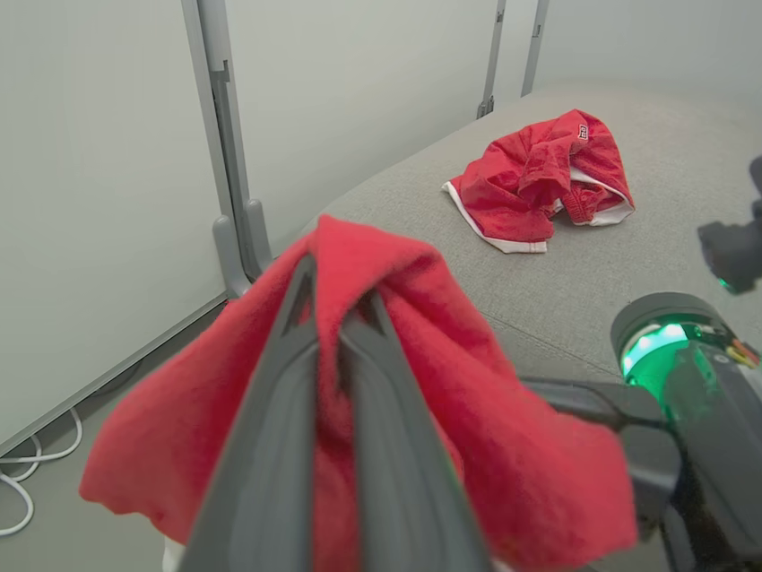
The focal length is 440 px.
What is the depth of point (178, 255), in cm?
75.9
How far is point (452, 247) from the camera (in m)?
0.50
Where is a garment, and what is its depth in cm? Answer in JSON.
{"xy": [548, 170], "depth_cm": 41.4}
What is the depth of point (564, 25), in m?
1.29
